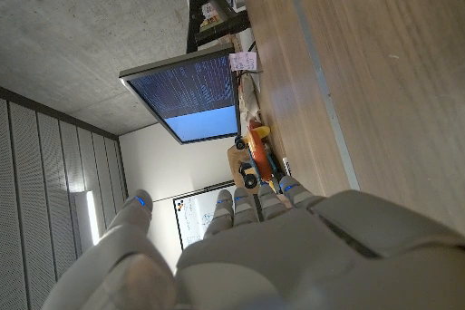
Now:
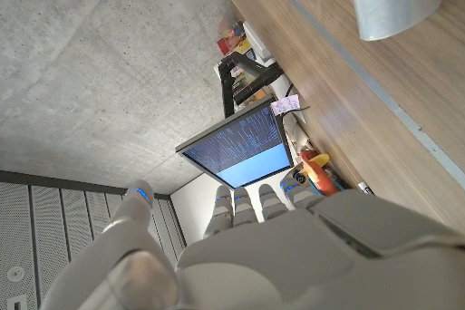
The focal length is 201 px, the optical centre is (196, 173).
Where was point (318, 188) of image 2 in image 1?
[253, 157]
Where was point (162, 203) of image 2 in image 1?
[108, 143]
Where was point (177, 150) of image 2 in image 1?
[121, 76]
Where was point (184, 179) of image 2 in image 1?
[136, 122]
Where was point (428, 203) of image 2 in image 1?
[318, 172]
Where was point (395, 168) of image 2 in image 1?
[306, 137]
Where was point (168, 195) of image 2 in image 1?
[116, 135]
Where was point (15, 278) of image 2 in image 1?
out of view
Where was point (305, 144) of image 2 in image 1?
[255, 115]
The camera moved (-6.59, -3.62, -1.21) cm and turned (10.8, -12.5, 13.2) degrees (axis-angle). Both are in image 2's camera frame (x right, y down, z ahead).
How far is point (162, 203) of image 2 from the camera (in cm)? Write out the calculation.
In image 1: (108, 143)
Lens distortion: small
Corrected for the turn = (108, 143) rotated by (-10.8, 12.5, -13.2) degrees = (156, 196)
Parallax in y = 196 - 203 = -7 px, too small to triangulate
Estimated depth ~ 254.7 cm
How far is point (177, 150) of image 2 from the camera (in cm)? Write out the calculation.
In image 1: (121, 76)
Lens distortion: small, but non-square pixels can throw off triangulation
Estimated depth ~ 73.4 cm
